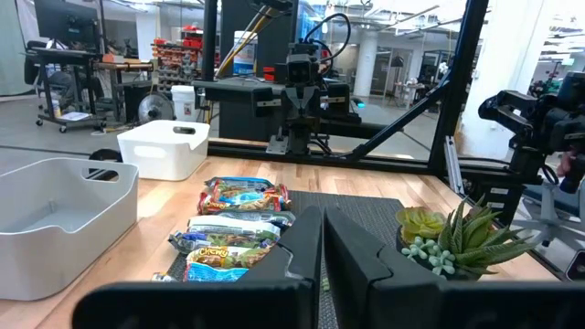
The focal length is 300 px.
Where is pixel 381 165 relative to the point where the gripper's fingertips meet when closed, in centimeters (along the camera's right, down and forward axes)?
(20.9, -2.2, 64.0)

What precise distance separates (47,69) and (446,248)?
444.7 cm

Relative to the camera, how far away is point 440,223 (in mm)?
314

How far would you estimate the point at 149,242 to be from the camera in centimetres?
39.0

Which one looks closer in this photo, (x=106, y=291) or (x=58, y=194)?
(x=106, y=291)

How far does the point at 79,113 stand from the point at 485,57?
4.913 metres

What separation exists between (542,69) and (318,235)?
17.104 ft

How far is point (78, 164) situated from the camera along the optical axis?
0.433 m

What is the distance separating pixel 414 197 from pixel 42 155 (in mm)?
2760

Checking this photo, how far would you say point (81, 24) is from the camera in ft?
11.491

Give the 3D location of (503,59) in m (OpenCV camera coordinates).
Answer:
(2.580, -1.331, 3.631)

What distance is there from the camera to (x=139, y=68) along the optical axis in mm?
3609

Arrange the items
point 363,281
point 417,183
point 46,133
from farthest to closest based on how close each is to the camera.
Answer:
point 46,133 → point 417,183 → point 363,281

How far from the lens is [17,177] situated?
0.381 m

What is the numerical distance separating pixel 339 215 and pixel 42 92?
4876 mm

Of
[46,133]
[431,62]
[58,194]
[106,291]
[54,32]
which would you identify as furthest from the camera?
[431,62]

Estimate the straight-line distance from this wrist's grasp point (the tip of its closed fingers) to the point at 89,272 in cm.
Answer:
33.9

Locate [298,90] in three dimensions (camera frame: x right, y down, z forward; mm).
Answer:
(8, -180, 700)

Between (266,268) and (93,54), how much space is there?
4.479m

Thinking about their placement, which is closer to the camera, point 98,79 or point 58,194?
point 58,194

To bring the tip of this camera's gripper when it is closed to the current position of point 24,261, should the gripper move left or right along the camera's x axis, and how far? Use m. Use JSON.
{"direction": "left", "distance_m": 0.269}

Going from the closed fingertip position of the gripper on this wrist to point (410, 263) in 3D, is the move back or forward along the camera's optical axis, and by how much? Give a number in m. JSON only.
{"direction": "back", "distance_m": 0.045}

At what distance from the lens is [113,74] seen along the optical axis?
359.3 cm

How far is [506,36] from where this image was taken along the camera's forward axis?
355.8cm

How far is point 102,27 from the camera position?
3731 mm

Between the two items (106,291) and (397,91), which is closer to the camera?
(106,291)

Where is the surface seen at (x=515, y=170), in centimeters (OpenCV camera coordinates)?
(57.4, 0.8, 76.5)
